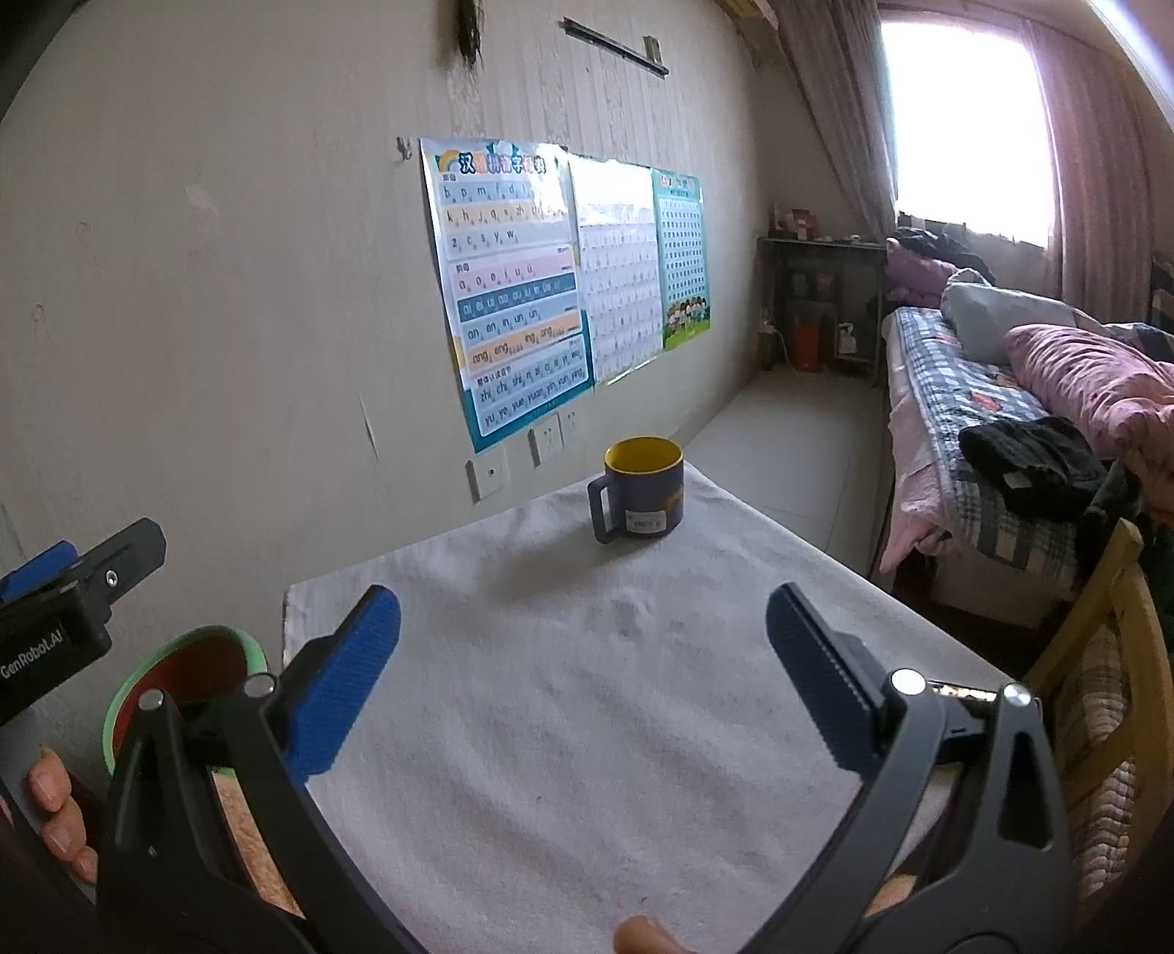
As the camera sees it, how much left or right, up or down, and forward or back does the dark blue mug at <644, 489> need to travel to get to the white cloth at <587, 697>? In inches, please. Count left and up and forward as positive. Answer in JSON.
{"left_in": 2.3, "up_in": -6.0, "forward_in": -5.4}
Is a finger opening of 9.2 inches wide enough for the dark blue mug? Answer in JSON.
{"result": true}
